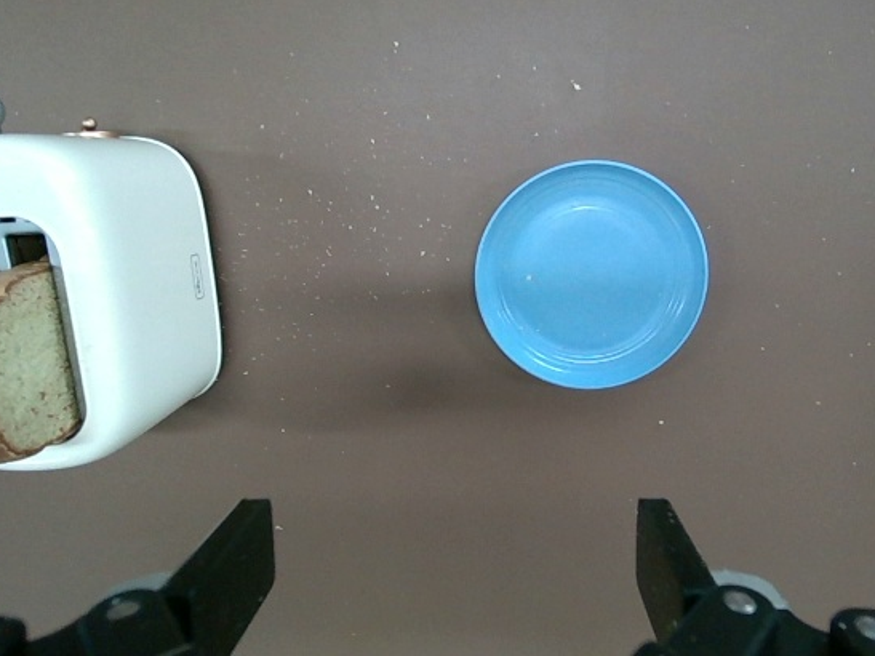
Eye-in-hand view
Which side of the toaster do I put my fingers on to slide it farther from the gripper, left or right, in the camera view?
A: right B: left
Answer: A: right
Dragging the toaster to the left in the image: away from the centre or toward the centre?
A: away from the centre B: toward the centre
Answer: A: away from the centre
